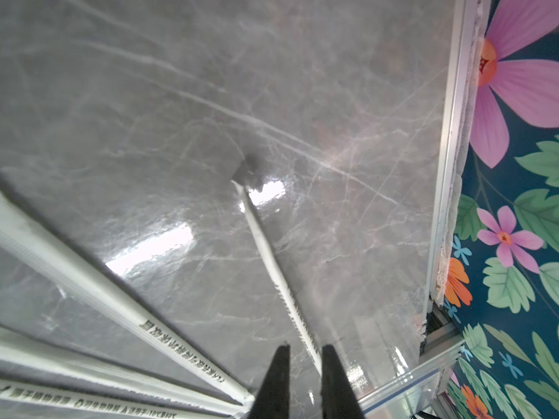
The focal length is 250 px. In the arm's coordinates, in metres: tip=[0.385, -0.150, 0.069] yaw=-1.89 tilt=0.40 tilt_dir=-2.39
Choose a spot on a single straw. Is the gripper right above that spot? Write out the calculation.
Single straw: pixel (269, 261)
Where the gripper would land: (265, 257)
Offset right in the picture ~ 0.002 m
Offset up in the picture ~ -0.003 m
Picture right, in the arm's axes = (cos(yaw), sin(yaw)) = (cos(-1.89), sin(-1.89)) = (-0.314, -0.949)
Picture up, in the arm's axes = (-sin(yaw), cos(yaw)) = (0.949, -0.314)
Move = offset right * picture right + offset up * picture up = 0.002 * (-0.314, -0.949) + (-0.003) * (0.949, -0.314) = (-0.003, -0.001) m
Goal = tip + move = (0.385, -0.150) + (-0.003, -0.001) = (0.382, -0.151) m
Distance to move = sqrt((-0.003)**2 + (-0.001)**2) = 0.003 m
Lined up (within 0.02 m)? 0.003 < 0.02, so yes
